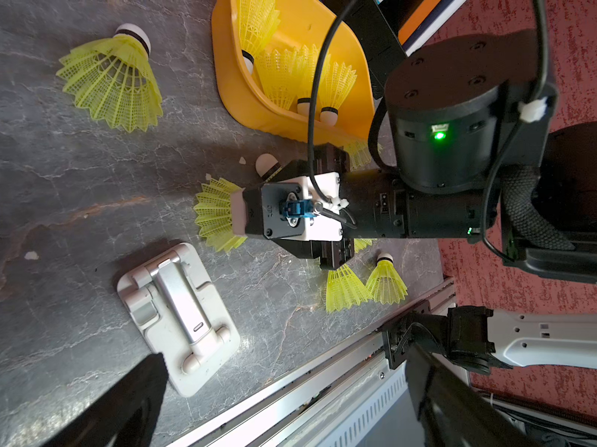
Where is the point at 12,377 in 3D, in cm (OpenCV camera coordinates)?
(-17.7, 8.9, 14.6)

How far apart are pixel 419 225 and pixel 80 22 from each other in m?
0.310

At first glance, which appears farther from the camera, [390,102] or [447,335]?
[447,335]

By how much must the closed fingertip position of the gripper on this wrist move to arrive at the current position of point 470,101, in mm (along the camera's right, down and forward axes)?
(87, -105, 30)

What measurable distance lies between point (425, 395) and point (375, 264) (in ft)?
1.265

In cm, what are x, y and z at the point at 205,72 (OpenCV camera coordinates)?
(-10.2, -15.5, 26.8)

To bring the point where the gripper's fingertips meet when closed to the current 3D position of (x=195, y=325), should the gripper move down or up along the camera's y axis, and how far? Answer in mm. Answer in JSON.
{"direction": "down", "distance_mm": 28}

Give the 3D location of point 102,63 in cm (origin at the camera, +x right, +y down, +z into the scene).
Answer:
(-15.9, -12.1, 19.5)

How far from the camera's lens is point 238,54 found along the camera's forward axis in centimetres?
22.0

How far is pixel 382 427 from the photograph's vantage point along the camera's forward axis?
405 millimetres

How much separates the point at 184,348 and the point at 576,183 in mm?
288

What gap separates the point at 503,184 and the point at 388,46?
39.3 centimetres

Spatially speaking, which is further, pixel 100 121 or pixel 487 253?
pixel 487 253

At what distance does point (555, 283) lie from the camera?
59.8cm

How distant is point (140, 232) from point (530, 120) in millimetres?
265

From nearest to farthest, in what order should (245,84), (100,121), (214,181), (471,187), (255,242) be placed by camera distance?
(471,187) → (100,121) → (245,84) → (214,181) → (255,242)

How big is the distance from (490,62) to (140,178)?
0.251m

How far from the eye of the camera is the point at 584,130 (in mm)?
173

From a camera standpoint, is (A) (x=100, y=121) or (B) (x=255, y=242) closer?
(A) (x=100, y=121)

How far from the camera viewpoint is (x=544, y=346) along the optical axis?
33.5 cm

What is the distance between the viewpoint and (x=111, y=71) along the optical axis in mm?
202

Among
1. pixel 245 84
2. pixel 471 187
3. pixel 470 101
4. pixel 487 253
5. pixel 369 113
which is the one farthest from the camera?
pixel 487 253

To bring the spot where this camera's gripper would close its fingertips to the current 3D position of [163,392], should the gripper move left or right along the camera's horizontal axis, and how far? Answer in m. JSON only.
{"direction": "left", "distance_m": 0.047}

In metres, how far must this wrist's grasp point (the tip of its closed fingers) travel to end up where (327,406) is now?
0.293

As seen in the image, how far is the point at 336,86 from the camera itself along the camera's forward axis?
0.374 m

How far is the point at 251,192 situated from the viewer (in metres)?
0.149

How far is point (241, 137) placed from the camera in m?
0.291
